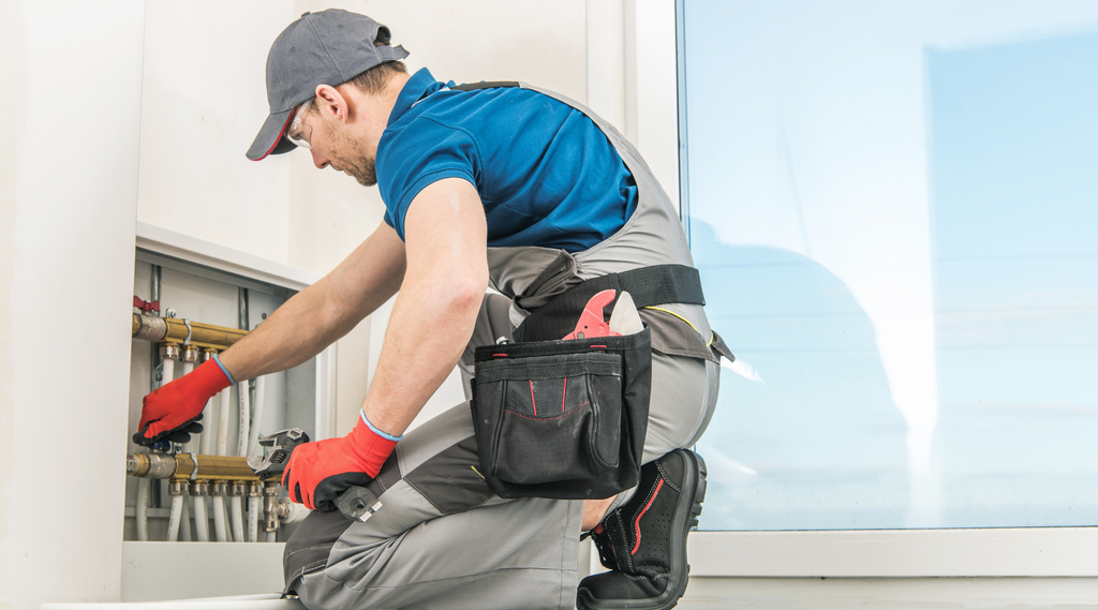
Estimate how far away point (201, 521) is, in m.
1.384
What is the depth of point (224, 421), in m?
1.440
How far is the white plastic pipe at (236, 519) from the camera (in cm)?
145.7
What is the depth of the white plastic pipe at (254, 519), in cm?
149.6
